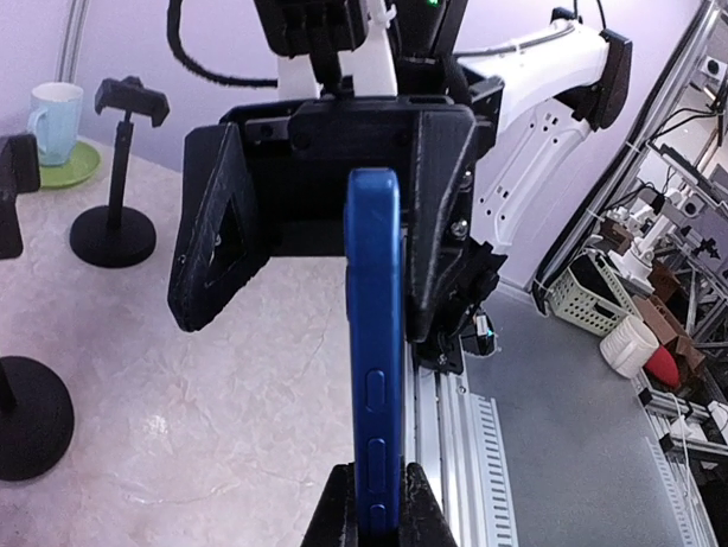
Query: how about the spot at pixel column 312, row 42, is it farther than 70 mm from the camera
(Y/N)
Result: Y
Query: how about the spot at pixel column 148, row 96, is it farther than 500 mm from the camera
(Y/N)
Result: N
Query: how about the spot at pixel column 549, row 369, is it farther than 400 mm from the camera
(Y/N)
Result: Y
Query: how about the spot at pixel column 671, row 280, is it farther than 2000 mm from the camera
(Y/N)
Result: Y
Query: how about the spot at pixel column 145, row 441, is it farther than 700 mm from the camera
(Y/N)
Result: N
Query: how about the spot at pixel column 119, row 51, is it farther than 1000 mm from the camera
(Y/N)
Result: N
